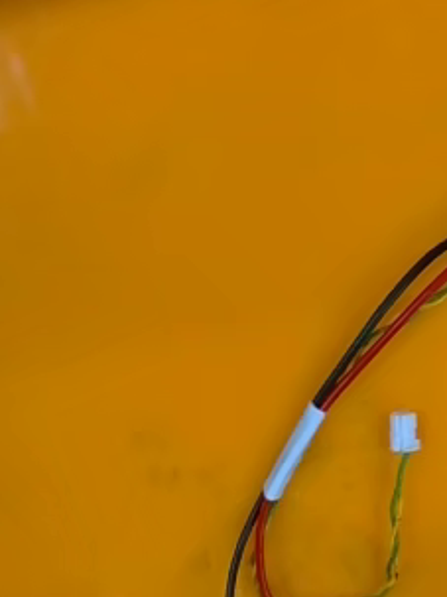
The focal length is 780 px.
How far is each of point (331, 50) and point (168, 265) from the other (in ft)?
0.17

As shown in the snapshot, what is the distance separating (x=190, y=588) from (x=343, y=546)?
3.9 centimetres

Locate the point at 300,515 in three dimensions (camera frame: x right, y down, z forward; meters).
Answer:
(0.018, 0.050, 0.175)

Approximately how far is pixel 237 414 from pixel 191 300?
0.089ft

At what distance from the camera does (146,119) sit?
0.16 m

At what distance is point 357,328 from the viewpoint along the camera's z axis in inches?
6.48

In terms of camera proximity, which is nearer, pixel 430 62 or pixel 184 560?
pixel 430 62

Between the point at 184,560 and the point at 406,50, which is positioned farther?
the point at 184,560

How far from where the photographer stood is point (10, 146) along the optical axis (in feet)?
0.54

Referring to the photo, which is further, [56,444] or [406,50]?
[56,444]

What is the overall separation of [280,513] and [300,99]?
0.09 meters

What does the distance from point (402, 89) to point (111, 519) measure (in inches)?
4.42

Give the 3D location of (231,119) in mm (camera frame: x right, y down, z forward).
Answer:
(2, -34, 158)

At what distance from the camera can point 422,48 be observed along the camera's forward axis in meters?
0.15

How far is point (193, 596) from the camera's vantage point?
7.18 inches

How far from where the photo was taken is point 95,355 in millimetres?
171

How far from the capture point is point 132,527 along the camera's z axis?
0.18 meters

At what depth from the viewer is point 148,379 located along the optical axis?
0.17 meters

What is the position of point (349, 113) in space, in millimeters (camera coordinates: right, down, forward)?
(24, -35, 156)

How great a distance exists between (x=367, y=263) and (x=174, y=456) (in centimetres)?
6.1

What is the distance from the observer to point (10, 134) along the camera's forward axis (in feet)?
0.54
